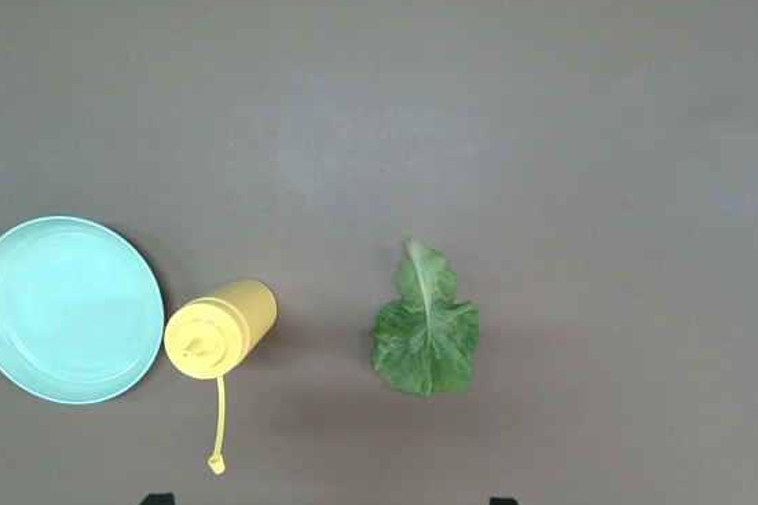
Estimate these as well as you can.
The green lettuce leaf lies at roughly 0.564m from the camera.
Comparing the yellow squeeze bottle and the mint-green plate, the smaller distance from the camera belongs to the yellow squeeze bottle.
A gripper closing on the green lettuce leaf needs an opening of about 0.109m.
